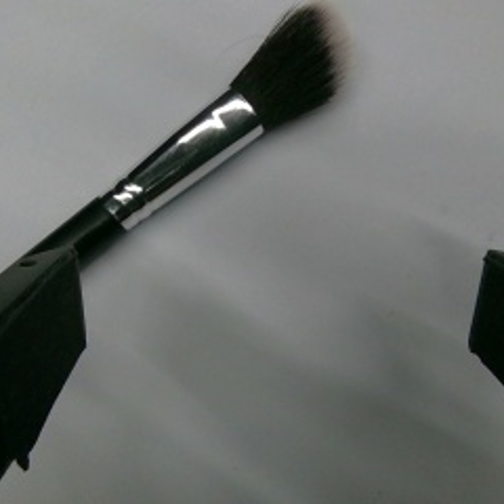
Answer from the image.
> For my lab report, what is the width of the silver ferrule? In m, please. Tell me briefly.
Around 0.013 m, I'd say.
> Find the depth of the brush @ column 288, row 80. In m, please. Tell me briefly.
It's 0.118 m away.
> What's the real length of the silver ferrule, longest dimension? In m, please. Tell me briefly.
Somewhere around 0.046 m.
